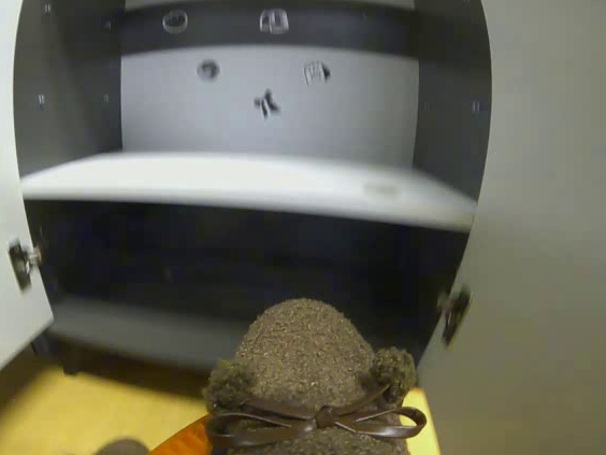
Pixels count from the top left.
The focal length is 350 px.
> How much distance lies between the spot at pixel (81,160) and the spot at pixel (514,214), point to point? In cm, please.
51.6cm.
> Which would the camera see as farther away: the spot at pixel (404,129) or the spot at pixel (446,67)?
The spot at pixel (404,129).
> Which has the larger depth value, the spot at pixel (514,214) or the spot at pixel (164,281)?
The spot at pixel (164,281).
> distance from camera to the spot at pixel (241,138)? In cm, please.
52.5cm.
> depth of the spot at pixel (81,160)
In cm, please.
40.9cm.
